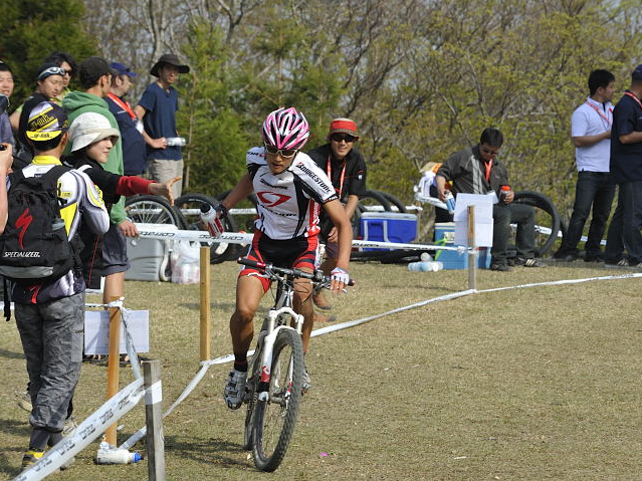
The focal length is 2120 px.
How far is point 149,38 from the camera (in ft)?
204

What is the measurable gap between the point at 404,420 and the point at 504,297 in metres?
9.32

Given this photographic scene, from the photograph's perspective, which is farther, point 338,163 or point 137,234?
point 338,163

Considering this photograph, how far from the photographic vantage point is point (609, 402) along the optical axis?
1382cm

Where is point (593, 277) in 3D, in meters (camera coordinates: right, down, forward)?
(3.14, 0.43, 24.41)

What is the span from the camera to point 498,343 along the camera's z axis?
58.4ft

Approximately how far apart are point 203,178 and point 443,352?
19668 mm

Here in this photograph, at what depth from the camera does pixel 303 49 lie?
43.2 metres

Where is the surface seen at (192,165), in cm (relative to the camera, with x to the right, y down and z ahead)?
(-220, -129, 3626)

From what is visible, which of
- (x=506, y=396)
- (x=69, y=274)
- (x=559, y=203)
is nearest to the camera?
(x=69, y=274)

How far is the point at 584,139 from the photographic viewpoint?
87.9 ft

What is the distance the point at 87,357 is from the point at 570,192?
111 feet

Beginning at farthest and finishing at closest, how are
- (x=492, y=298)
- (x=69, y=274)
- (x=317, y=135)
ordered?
(x=317, y=135)
(x=492, y=298)
(x=69, y=274)

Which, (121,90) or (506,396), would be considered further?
(121,90)

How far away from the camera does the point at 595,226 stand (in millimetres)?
27397

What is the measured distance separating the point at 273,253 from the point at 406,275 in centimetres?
1340

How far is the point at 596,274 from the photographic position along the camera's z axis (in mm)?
25163

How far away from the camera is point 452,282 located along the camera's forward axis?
24543 mm

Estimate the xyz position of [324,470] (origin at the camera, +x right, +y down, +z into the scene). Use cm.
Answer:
(2, 119, 1097)

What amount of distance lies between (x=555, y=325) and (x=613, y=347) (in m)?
1.94

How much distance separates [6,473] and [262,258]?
98.2 inches

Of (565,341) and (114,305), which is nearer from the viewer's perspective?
(114,305)

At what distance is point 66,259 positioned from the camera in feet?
34.3
